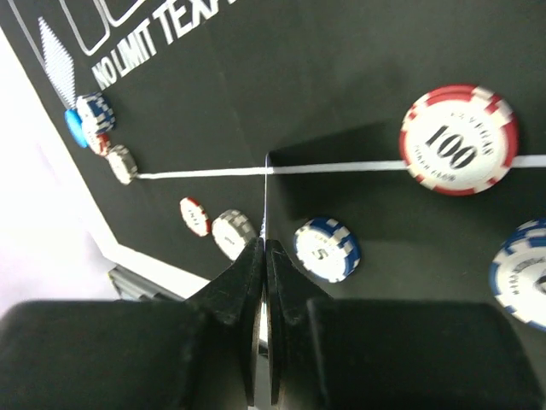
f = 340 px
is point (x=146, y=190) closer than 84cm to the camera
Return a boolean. true
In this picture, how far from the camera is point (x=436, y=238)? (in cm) 15.3cm
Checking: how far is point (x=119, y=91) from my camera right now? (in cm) 30.9cm
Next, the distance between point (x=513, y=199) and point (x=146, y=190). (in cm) 34.5cm
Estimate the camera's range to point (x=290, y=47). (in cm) 15.9cm
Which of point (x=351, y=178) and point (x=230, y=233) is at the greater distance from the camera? point (x=230, y=233)
